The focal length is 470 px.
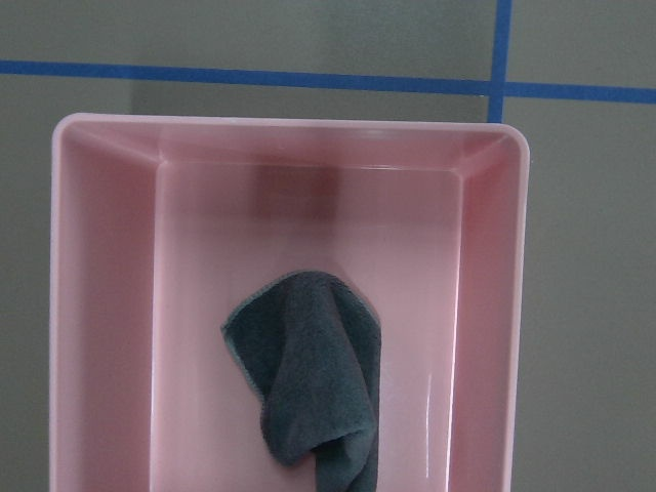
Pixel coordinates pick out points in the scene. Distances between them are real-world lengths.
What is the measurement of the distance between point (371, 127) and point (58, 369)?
0.22 m

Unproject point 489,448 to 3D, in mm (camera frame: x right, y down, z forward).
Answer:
(90, 114, 265)

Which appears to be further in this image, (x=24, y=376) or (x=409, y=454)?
(x=24, y=376)

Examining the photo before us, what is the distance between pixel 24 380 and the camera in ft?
1.23

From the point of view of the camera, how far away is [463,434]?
1.048 ft

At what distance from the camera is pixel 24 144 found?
1.190 feet

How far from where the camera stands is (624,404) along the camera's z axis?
334 millimetres

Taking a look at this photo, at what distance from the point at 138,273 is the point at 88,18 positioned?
0.20 m

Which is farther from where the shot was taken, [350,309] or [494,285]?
[350,309]

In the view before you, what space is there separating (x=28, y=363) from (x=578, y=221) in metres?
0.43

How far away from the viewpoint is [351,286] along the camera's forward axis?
345 millimetres

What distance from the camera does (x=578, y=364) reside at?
1.101 feet

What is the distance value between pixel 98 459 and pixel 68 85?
0.879 ft

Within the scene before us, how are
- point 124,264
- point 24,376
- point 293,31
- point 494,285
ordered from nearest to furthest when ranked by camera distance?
1. point 494,285
2. point 124,264
3. point 293,31
4. point 24,376

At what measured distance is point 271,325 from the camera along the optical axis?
0.35 m

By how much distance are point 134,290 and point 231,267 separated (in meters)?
0.07

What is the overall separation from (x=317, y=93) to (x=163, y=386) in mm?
247

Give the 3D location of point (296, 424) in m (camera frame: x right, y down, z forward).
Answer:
(-0.021, 0.117, 0.306)

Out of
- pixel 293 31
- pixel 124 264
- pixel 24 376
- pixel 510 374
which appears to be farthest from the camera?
pixel 24 376

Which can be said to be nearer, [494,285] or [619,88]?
[494,285]

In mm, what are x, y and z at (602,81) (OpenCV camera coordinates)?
(188, -112, 325)

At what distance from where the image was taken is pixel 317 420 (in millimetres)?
294

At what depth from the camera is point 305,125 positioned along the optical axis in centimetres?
24.3
